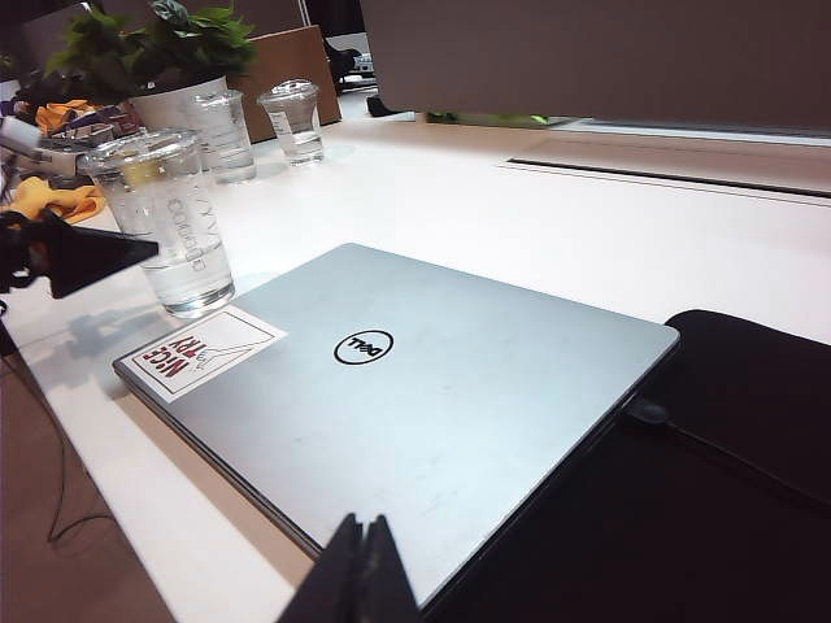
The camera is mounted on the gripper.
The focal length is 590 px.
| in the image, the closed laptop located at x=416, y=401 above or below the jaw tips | above |
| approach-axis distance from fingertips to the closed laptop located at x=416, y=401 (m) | 0.193 |
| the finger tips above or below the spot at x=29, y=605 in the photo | above |
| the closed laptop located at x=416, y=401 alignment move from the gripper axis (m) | 0.001 right, 0.135 down |
